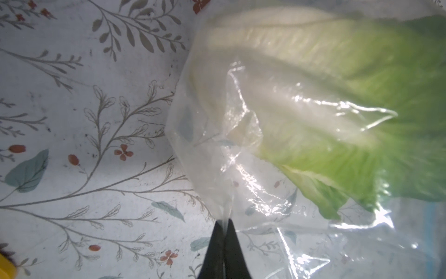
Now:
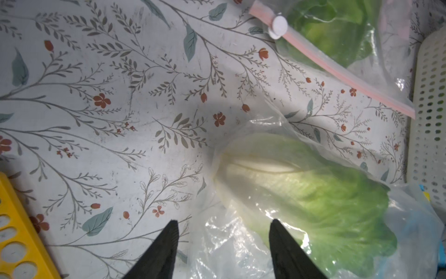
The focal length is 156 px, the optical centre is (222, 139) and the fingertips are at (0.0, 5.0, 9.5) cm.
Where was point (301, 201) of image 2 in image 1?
[351, 80]
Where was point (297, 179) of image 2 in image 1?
[344, 34]
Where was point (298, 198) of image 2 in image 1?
[345, 75]
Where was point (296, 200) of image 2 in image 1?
[342, 80]
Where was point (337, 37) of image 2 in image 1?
out of view
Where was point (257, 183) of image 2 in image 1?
[270, 54]
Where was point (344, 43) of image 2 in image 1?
out of view
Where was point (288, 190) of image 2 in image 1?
[326, 62]
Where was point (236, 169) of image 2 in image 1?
[226, 36]
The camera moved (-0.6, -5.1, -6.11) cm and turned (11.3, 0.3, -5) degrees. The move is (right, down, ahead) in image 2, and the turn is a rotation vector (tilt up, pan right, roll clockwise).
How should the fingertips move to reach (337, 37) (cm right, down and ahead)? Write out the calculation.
Match in image 1: out of view, so can't triangulate
Depth by eye ~ 15.3 cm
Right of the camera ~ 11.3 cm
Down from the camera ~ -9.3 cm
Offset = (right, down, depth) - fingertips = (11.3, -9.3, 15.3) - (0.0, 5.0, 9.5) = (11.3, -14.3, 5.8) cm
Between the fingers? no
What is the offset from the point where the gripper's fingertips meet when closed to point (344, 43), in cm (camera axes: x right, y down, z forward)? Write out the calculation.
Match in image 1: out of view, so can't triangulate
Depth by eye ~ 15.8 cm
Right of the camera ~ 12.4 cm
Down from the camera ~ -9.1 cm
Offset = (right, down, depth) - fingertips = (12.4, -9.1, 15.8) - (0.0, 5.0, 9.5) = (12.4, -14.1, 6.3) cm
Between the fingers? no
